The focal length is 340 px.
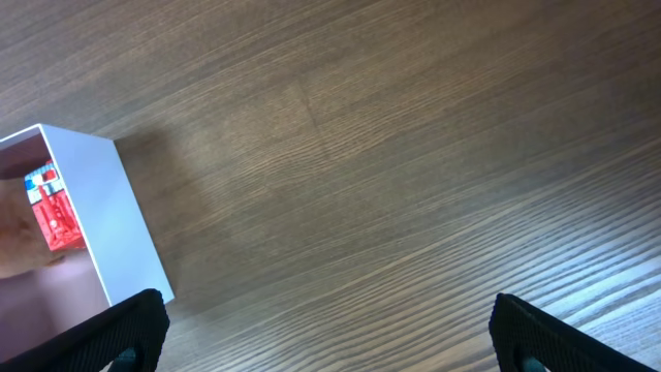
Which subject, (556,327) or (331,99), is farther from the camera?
(331,99)

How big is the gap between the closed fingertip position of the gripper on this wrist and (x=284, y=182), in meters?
0.274

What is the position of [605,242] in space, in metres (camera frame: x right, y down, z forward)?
(0.289, 0.060, 0.344)

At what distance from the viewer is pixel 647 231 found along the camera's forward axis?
13.48 inches

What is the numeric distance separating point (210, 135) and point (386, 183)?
0.200 m

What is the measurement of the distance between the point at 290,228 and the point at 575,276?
30.2 cm

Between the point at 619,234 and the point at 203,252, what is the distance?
17.26 inches

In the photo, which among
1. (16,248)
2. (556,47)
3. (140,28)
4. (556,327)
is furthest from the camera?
(140,28)

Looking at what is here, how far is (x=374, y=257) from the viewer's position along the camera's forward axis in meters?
0.356

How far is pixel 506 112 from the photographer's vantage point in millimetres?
353

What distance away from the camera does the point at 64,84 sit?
379mm

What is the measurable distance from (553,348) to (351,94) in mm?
322

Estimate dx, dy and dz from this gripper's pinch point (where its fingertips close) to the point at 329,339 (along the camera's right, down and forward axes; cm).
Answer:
(0.3, 13.0, 26.1)

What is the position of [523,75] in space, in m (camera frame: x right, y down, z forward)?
(0.208, -0.116, 0.353)

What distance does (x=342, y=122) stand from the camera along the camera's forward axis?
1.186 feet

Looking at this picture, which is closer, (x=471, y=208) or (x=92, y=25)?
(x=471, y=208)

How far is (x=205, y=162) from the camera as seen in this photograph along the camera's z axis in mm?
368

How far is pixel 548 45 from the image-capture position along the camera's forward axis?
0.353 metres

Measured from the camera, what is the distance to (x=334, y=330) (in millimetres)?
356

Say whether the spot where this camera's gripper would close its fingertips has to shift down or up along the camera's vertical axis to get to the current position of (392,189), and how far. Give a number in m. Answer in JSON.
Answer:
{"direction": "up", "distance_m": 0.030}

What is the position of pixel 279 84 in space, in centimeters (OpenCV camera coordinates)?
(-5.3, -11.0, 36.6)

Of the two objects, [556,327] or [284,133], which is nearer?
[556,327]

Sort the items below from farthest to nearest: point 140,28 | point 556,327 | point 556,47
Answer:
point 140,28 > point 556,47 > point 556,327

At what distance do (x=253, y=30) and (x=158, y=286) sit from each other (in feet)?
0.960

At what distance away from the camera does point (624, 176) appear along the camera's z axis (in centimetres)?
34.5

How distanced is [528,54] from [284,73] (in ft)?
0.859

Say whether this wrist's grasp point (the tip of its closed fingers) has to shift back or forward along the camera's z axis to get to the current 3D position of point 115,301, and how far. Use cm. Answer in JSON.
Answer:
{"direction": "forward", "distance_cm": 18.6}
